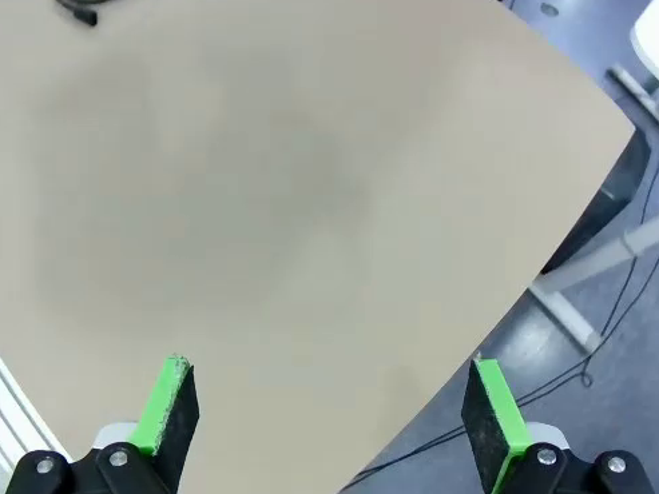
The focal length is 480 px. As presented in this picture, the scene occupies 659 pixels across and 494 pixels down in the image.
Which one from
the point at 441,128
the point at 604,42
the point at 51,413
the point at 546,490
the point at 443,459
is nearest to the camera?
the point at 546,490

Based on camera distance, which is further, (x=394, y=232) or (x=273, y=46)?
(x=273, y=46)

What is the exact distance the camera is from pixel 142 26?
1.385ft

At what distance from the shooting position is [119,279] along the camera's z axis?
349mm

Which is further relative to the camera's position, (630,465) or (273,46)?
(273,46)

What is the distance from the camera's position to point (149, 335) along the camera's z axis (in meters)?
0.339

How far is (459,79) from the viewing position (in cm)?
43.0

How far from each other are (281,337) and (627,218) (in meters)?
1.512

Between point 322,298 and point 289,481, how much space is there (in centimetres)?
13.8

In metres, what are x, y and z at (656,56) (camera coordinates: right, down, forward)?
(0.426, -0.245, 0.489)

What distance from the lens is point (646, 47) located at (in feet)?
1.616

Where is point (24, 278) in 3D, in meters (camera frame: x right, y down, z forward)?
(-0.250, 0.026, 0.341)

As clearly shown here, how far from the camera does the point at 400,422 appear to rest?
0.337 metres

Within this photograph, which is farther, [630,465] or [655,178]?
[655,178]

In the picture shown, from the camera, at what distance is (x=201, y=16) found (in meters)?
0.429

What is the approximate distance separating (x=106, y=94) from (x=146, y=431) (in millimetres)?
386

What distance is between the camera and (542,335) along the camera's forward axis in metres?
1.297

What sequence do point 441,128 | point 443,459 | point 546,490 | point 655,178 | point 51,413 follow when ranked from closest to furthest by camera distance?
point 546,490, point 51,413, point 441,128, point 443,459, point 655,178

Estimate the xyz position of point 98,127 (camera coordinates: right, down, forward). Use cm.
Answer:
(-20.4, -10.7, 38.6)

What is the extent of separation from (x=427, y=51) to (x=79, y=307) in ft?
1.268

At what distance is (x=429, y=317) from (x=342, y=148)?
15.4 centimetres

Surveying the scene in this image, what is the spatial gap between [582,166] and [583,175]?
1.0 cm

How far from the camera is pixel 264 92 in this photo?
40.7 cm
